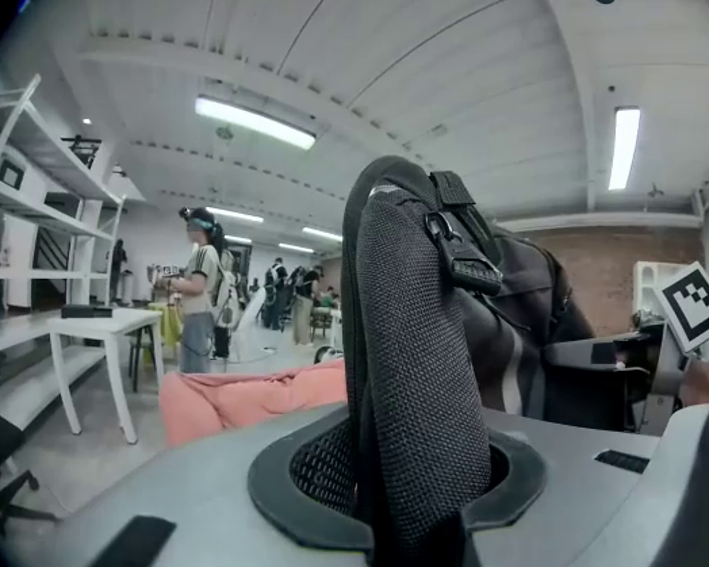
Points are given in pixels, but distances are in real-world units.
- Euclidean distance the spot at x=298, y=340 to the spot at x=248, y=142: 10.1 feet
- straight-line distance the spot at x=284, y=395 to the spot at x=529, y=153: 9.6 feet
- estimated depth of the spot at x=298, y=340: 11.5 feet
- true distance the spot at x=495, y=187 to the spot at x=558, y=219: 3.5 feet
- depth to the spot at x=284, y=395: 1.5 feet
